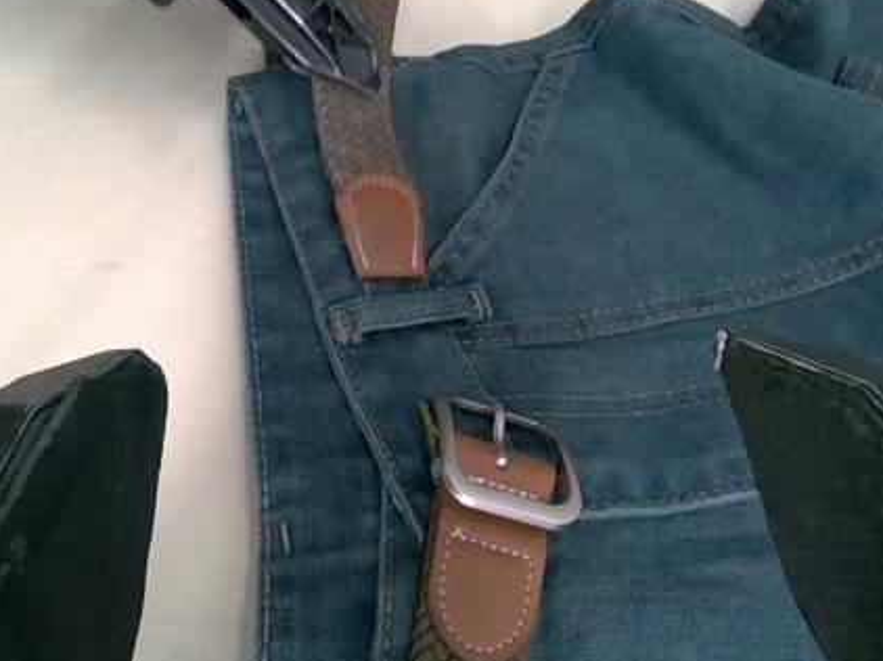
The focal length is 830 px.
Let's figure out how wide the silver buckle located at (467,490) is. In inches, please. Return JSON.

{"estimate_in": 1.6}

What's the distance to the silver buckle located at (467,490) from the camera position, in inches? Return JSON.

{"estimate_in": 8.8}

